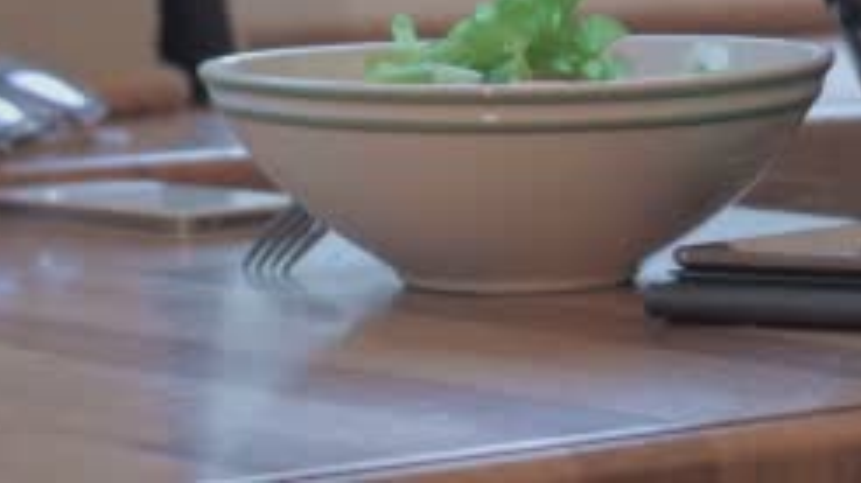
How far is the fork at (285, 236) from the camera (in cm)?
180.8
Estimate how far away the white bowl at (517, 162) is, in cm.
170.7
